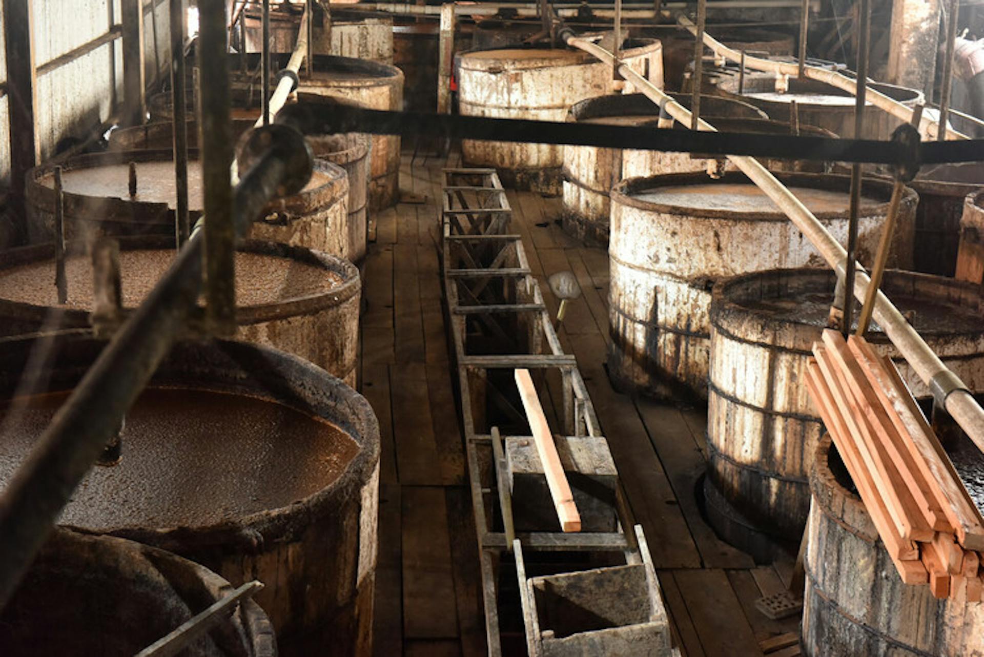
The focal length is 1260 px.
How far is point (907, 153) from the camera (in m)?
2.55
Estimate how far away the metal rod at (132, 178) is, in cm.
609.8
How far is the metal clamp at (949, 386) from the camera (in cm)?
397.7
